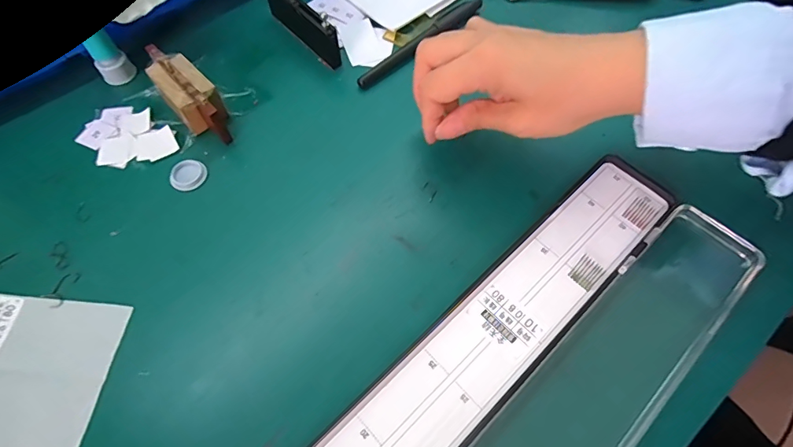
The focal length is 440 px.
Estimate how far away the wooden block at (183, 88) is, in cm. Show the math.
Opposite edges: (149, 44), (230, 143)
True size ≈ 9.5 cm
Apparent size = √((230 - 149)² + (143 - 44)²) = 128 px
Depth = focal length · true size / apparent size = 440 · 9.5 / 128 = 32.7 cm
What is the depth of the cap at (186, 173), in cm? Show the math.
Opposite edges: (169, 175), (208, 175)
True size ≈ 2.7 cm
Apparent size = 208 - 169 = 39 px
Depth = focal length · true size / apparent size = 440 · 2.7 / 39 = 30.5 cm
